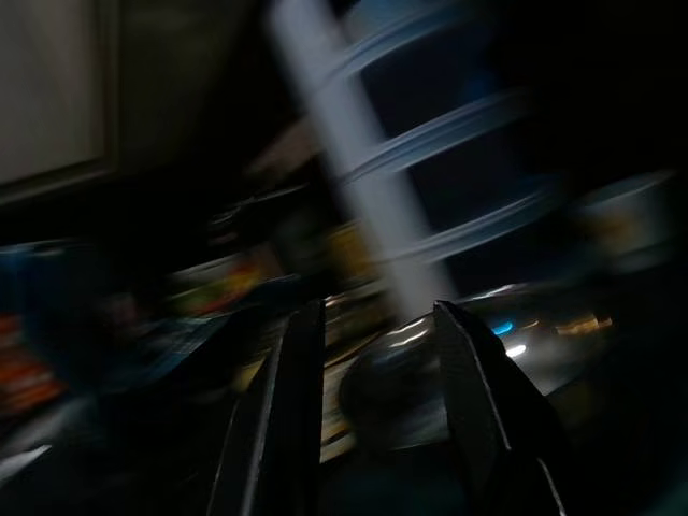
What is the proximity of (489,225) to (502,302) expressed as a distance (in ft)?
0.48

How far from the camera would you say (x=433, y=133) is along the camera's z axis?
0.44m

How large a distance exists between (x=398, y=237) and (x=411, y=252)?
0.02 meters

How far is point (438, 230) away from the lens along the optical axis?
18.11 inches

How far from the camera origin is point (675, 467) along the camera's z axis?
0.612 ft

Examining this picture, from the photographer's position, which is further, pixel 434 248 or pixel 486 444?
pixel 434 248

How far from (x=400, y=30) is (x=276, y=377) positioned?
17.87 inches

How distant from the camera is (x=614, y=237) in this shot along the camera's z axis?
17.66 inches

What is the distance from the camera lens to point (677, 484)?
18.0cm

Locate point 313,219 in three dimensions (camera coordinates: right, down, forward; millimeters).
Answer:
(-55, -59, 837)

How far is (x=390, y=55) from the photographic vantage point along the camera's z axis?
452 millimetres

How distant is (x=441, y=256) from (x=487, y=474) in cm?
40.3

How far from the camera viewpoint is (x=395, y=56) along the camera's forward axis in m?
0.45

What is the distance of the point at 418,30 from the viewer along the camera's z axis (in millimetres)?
447

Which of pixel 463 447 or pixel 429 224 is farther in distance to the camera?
pixel 429 224

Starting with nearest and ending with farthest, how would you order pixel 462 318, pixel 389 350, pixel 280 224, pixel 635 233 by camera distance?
pixel 462 318 → pixel 389 350 → pixel 635 233 → pixel 280 224

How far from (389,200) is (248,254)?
1.380ft

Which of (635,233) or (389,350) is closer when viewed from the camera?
(389,350)

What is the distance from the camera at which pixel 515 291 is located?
321 mm

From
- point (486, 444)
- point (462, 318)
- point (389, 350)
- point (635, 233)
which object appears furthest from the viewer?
point (635, 233)

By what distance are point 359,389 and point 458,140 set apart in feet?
0.91

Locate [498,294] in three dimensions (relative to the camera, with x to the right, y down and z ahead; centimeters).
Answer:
(12.0, 3.4, 33.1)

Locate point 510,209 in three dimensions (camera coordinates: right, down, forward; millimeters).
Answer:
(171, -42, 438)
